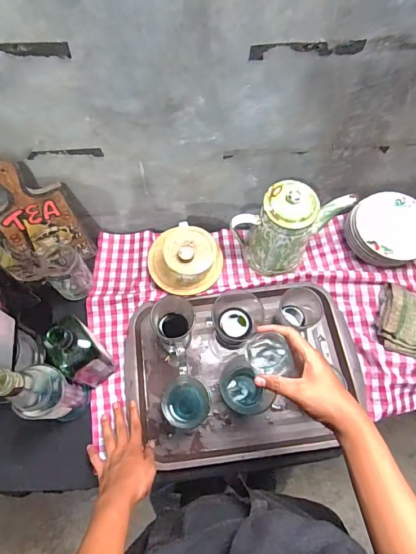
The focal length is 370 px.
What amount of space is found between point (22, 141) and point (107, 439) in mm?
524

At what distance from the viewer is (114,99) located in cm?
50.5

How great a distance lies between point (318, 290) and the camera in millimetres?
781

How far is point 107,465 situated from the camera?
623 millimetres

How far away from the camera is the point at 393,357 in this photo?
27.65 inches

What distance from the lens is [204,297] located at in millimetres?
749

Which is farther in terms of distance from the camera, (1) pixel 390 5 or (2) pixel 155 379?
(2) pixel 155 379

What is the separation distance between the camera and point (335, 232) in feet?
2.698

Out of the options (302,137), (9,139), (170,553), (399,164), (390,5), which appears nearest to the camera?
(170,553)

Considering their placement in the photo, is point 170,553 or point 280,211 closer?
point 170,553

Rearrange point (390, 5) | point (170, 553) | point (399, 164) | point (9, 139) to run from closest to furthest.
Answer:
point (170, 553) < point (390, 5) < point (9, 139) < point (399, 164)

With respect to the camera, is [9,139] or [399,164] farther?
[399,164]

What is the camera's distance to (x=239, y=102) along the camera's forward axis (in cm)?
53.3

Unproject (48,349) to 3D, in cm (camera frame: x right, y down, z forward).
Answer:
(-24.8, 11.1, 56.3)

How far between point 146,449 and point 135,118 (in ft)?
1.809

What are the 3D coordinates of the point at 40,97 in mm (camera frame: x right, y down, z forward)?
(-233, -251, 488)

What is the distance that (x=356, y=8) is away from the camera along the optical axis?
1.371 feet

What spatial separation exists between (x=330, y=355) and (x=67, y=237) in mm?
577

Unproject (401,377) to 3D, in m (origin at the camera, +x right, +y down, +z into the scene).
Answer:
(0.354, 0.183, 0.703)

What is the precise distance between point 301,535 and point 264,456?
0.330 metres

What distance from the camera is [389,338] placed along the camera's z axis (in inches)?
27.70

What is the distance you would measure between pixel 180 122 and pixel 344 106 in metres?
0.254

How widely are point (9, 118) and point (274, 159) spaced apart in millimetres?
440
